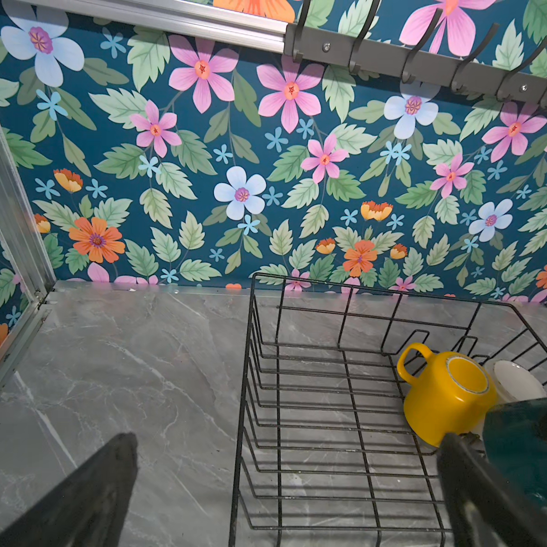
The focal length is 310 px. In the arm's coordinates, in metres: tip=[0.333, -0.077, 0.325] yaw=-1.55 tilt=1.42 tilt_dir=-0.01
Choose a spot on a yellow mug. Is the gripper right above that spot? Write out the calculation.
Yellow mug: at (452, 394)
Where the gripper would land: below the image
Offset right in the image ≈ 0.234 m
Offset up in the image ≈ 0.169 m
Image right, in the arm's axes = (cos(yaw), sin(yaw)) = (cos(-1.55), sin(-1.55)) = (0.021, -1.000)
Image up, in the arm's axes = (-sin(yaw), cos(yaw)) = (1.000, 0.021)
Move = offset right × image right + offset up × image up = 0.234 × (0.021, -1.000) + 0.169 × (1.000, 0.021) = (0.174, -0.230) m
Target = tip + move = (0.333, -0.077) + (0.174, -0.230) = (0.507, -0.307) m
Length of the move = √(0.174² + (-0.230)²) = 0.288 m
Lined up (within 0.02 m)? 0.288 ≥ 0.02, so no
